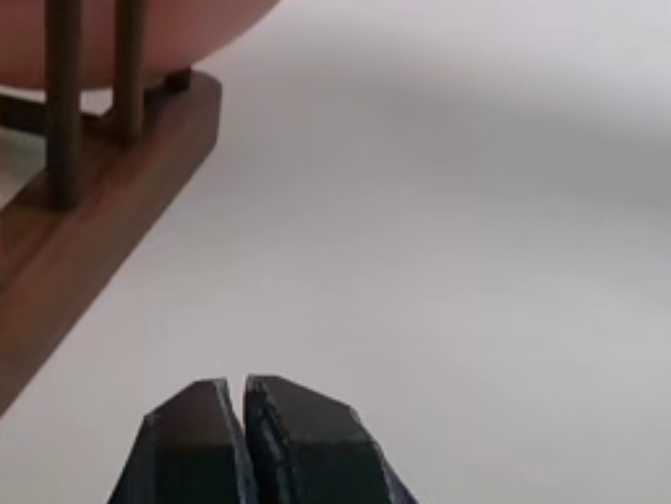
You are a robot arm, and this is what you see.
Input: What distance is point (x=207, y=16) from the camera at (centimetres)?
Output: The distance from the camera to point (x=207, y=16) is 26.9cm.
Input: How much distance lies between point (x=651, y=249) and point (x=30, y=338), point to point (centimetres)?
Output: Measured point to point, point (x=651, y=249) and point (x=30, y=338) are 17.2cm apart.
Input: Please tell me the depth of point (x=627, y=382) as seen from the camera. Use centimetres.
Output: In camera coordinates, point (x=627, y=382) has a depth of 24.4cm.
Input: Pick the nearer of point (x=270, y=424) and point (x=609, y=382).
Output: Of point (x=609, y=382) and point (x=270, y=424), the one nearer the lens is point (x=270, y=424).
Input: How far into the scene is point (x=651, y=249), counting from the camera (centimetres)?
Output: Measured from the camera, point (x=651, y=249) is 29.6cm away.
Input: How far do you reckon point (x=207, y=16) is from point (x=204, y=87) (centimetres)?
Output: The actual distance between point (x=207, y=16) and point (x=204, y=87) is close to 3.3cm.
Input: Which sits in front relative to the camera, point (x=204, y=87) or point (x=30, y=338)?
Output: From the camera's viewpoint, the closer of point (x=204, y=87) and point (x=30, y=338) is point (x=30, y=338).
